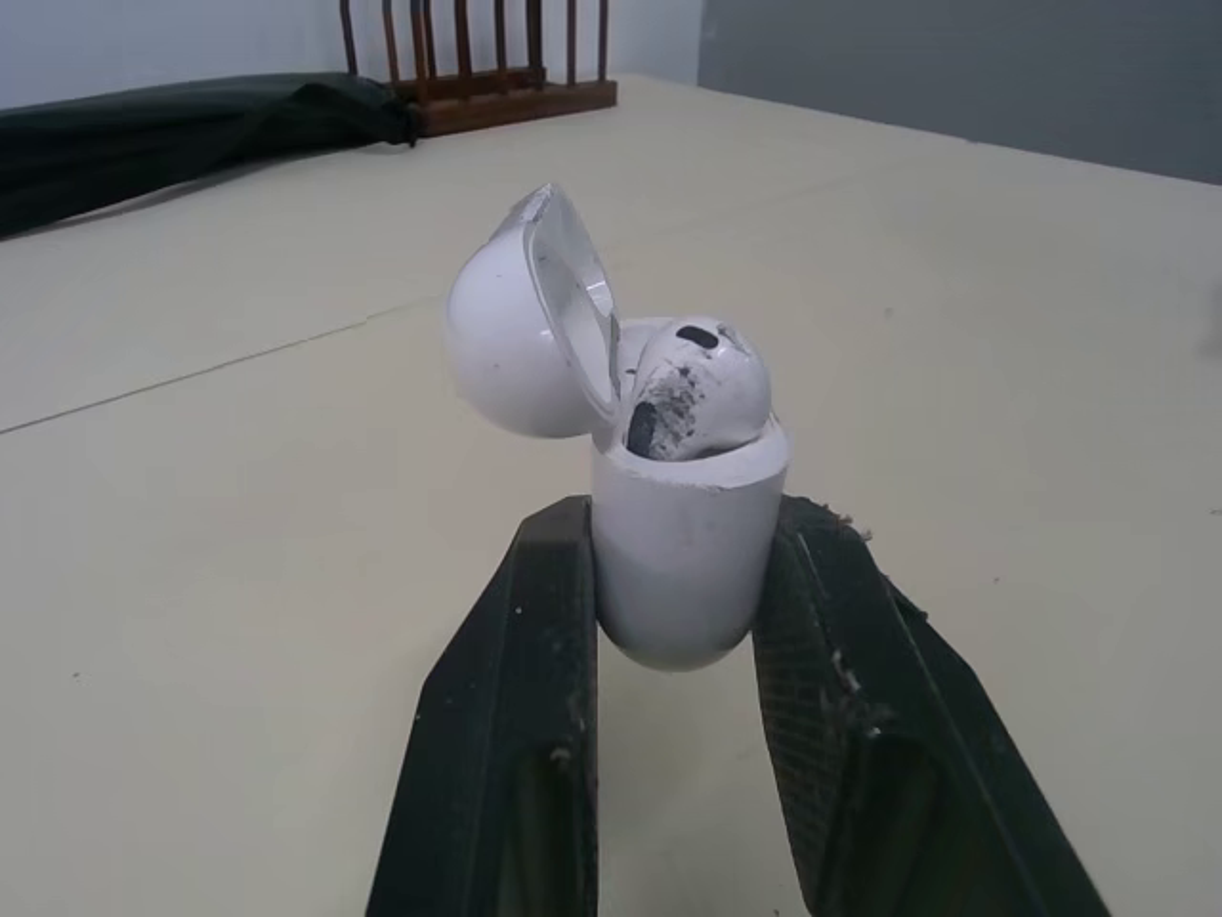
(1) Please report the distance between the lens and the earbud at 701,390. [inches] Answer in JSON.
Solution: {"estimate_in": 2.8}
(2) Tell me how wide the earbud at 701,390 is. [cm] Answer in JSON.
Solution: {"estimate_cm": 1.4}
